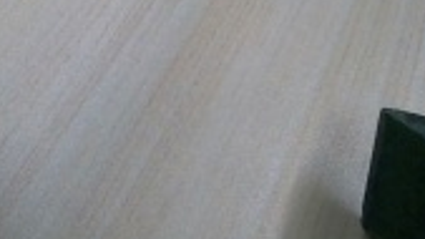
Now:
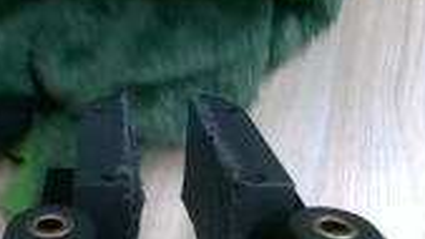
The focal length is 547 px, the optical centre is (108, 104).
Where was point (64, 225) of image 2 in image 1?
on the gripper
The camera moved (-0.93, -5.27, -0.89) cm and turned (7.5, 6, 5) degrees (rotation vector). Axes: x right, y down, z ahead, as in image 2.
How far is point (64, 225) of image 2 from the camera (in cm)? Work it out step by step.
In image 1: it moves with the camera, so can't triangulate
Depth ~ 7.2 cm
